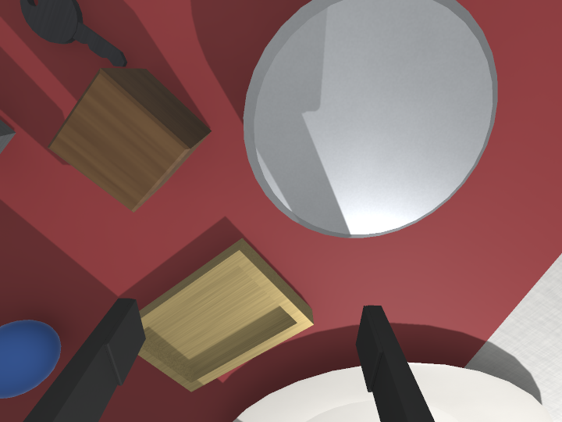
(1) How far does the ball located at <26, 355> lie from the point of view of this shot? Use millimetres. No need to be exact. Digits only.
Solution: 156
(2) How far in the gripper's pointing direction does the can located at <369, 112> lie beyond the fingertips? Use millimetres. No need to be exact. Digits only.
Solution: 15
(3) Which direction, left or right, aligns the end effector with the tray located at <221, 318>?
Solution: left
